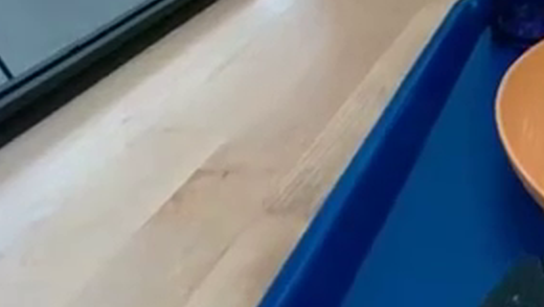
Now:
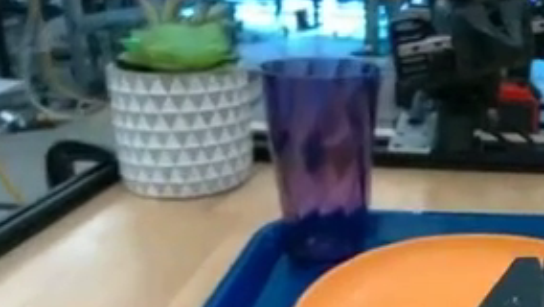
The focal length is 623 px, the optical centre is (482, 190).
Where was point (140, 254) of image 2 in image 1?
[337, 16]
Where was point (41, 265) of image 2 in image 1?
[243, 19]
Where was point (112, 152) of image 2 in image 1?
out of view
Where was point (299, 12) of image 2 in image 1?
out of view
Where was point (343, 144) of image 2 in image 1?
out of view
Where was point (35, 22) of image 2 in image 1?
out of view
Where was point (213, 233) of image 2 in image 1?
out of view
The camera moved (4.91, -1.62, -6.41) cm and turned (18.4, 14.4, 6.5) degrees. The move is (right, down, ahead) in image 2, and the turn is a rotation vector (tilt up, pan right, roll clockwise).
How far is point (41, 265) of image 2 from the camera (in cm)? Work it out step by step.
In image 1: (243, 19)
Lens distortion: too large to triangulate
Depth: about 49.6 cm
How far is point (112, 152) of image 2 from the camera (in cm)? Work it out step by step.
In image 1: out of view, so can't triangulate
Depth: about 66.3 cm
